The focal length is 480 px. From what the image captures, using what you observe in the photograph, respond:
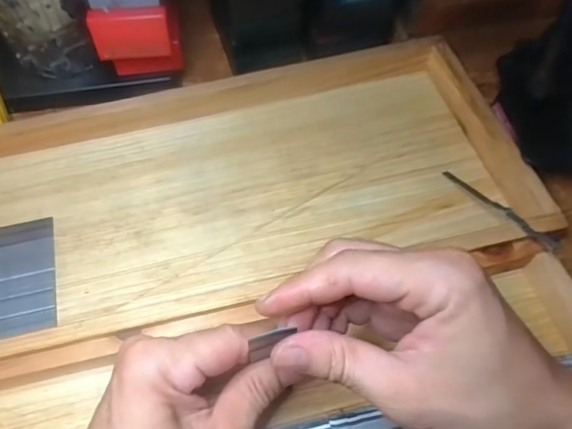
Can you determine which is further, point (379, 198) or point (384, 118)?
point (384, 118)

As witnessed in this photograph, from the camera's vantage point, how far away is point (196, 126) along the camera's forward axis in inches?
16.41

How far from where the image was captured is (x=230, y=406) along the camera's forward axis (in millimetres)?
229

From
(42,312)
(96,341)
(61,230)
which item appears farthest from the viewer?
(61,230)

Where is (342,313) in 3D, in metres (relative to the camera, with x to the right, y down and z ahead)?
(0.030, 0.054, 0.264)

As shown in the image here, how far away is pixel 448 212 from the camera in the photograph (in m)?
0.382

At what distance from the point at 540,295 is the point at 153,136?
12.47 inches

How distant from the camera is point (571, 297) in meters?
0.327

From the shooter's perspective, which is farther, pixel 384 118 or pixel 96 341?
pixel 384 118

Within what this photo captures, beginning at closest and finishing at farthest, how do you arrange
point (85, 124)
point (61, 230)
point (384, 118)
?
point (61, 230), point (85, 124), point (384, 118)

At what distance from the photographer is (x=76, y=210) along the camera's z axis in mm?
370

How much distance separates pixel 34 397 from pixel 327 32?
372mm

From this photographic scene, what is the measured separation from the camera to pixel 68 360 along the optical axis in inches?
11.42

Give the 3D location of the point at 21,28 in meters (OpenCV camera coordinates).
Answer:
(-0.217, -0.153, 0.379)

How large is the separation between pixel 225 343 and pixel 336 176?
20.6 centimetres

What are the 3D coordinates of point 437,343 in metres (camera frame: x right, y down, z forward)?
(0.062, 0.054, 0.208)

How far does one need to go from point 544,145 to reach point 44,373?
0.408m

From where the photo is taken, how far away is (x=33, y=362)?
11.25 inches

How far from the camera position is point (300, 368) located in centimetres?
22.2

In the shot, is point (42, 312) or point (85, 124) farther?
point (85, 124)

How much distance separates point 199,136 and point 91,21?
0.122 metres

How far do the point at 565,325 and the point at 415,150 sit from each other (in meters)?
0.165

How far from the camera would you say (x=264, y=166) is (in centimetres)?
40.0
